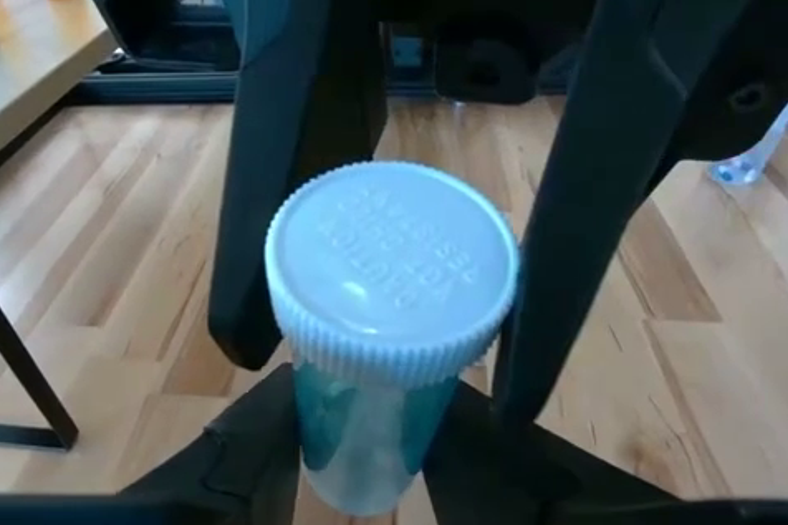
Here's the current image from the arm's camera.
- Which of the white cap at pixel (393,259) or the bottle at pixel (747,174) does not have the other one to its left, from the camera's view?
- The white cap
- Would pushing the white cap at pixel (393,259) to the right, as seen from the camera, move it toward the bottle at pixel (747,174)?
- Yes
